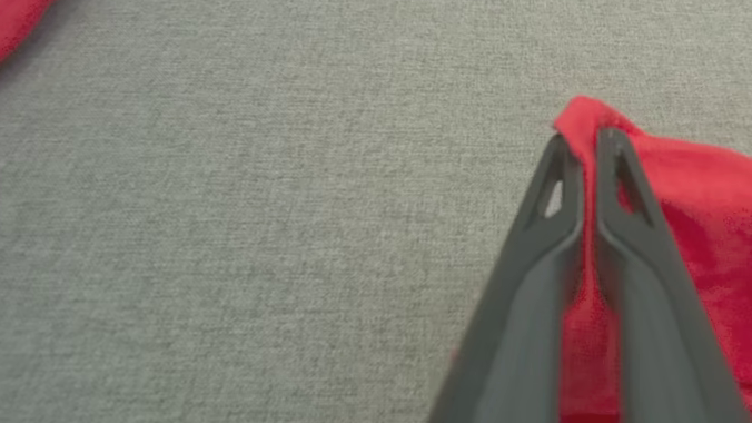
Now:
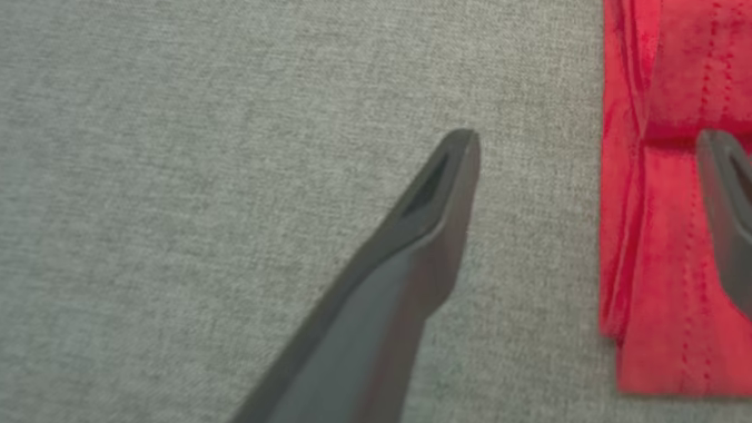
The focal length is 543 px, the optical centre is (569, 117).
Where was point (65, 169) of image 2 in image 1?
out of view
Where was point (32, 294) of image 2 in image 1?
out of view
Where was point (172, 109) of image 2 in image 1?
out of view
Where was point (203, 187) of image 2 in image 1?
out of view
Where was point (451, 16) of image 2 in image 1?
out of view
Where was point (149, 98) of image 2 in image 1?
out of view
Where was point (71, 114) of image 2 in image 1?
out of view
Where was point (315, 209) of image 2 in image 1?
out of view
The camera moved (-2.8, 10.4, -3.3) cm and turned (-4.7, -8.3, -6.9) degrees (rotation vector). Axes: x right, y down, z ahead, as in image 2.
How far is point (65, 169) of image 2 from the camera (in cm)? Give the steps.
In image 1: out of view, so can't triangulate
Estimated depth ≈ 13.0 cm
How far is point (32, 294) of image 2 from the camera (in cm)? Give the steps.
In image 1: out of view, so can't triangulate
Estimated depth ≈ 11.6 cm
